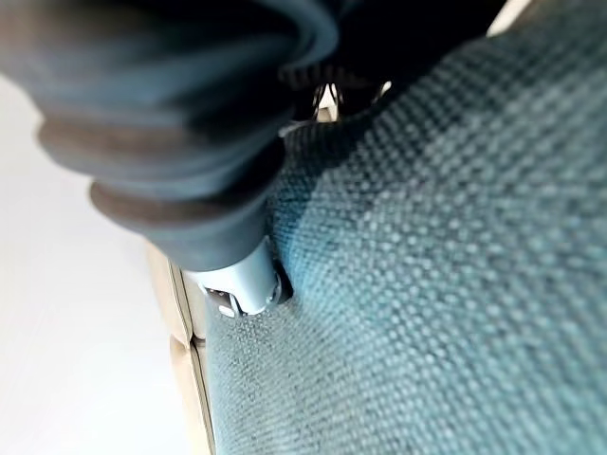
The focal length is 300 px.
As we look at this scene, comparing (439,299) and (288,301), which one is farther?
(288,301)

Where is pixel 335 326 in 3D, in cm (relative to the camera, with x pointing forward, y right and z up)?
(8.8, 1.3, -2.5)

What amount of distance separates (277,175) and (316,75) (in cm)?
2.5

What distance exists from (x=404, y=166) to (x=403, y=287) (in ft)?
0.093

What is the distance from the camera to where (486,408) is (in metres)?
0.060

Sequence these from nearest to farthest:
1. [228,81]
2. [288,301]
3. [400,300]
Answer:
1. [228,81]
2. [400,300]
3. [288,301]

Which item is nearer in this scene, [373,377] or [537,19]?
[537,19]

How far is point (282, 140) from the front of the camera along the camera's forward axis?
0.067 metres

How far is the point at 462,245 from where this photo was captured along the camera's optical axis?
0.205 feet

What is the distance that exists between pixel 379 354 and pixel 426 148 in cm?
5.1

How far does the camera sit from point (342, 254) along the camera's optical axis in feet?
0.272

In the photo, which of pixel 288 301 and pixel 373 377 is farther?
pixel 288 301

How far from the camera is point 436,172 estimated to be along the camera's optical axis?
0.063 meters

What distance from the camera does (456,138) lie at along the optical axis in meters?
0.061

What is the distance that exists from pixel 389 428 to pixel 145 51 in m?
0.089

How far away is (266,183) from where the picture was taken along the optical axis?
0.064m

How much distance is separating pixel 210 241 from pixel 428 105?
2.17 inches

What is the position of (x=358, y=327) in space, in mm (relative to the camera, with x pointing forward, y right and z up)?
(82, 18, -23)

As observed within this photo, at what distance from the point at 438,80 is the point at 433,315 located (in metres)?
0.050

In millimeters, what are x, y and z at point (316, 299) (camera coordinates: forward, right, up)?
(93, 8, -18)

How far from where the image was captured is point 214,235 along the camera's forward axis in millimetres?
63

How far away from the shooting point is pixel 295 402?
101 mm

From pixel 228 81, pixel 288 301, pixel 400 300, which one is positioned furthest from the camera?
pixel 288 301
